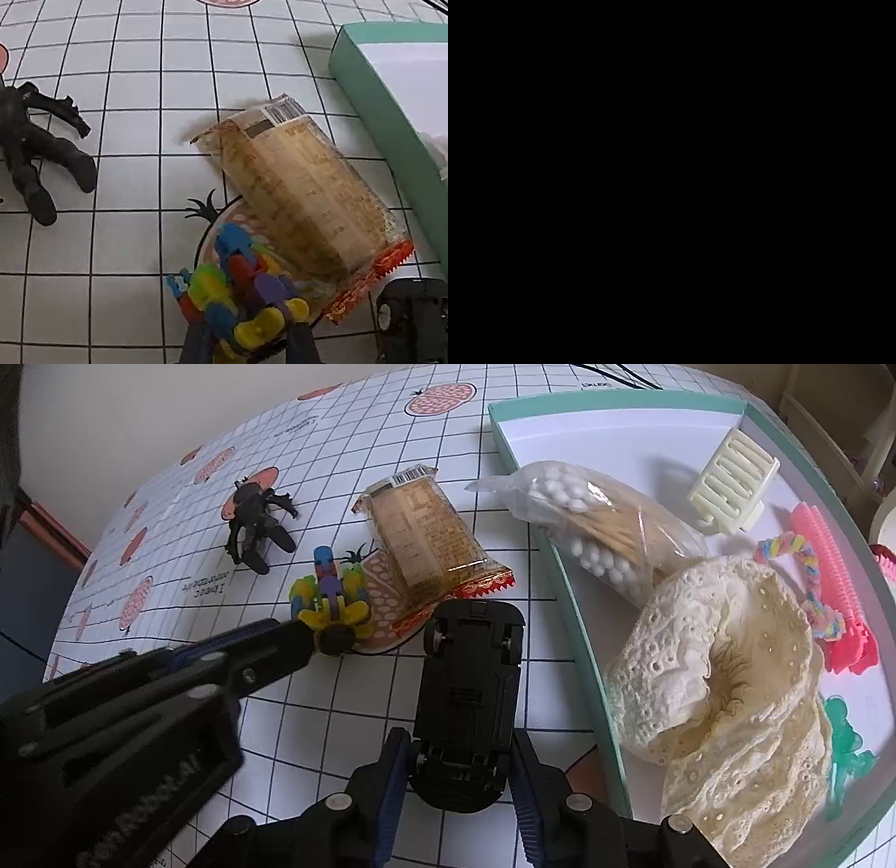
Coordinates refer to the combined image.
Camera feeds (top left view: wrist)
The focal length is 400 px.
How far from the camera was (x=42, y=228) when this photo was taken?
16.1 cm

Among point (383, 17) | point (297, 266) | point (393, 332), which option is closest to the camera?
point (393, 332)

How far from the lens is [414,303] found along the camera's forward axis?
131 millimetres

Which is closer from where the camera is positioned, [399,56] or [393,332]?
[393,332]

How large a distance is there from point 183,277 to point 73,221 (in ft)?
0.179

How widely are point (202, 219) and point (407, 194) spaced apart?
0.336ft

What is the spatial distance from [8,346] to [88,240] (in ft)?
0.184

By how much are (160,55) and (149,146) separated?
6.7 cm

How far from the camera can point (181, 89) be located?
0.690ft

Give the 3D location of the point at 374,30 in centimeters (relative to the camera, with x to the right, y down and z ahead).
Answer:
(8.8, -9.3, 21.7)

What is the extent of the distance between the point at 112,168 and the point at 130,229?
3.3 centimetres

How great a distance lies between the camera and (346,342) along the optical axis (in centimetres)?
14.7

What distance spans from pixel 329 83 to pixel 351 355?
0.496 ft

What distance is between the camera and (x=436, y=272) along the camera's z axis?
0.167 metres

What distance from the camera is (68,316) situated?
0.143 m

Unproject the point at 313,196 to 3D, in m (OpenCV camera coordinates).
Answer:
(0.035, 0.006, 0.153)

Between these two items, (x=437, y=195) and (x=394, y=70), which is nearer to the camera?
(x=437, y=195)

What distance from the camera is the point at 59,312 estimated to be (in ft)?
0.470

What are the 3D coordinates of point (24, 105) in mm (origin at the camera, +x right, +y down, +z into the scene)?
(-94, -38, 171)

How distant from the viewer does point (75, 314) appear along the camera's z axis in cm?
14.4

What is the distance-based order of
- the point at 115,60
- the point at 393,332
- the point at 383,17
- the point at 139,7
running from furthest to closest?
the point at 383,17 → the point at 139,7 → the point at 115,60 → the point at 393,332

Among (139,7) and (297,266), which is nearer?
(297,266)

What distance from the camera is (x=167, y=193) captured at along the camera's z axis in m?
0.176
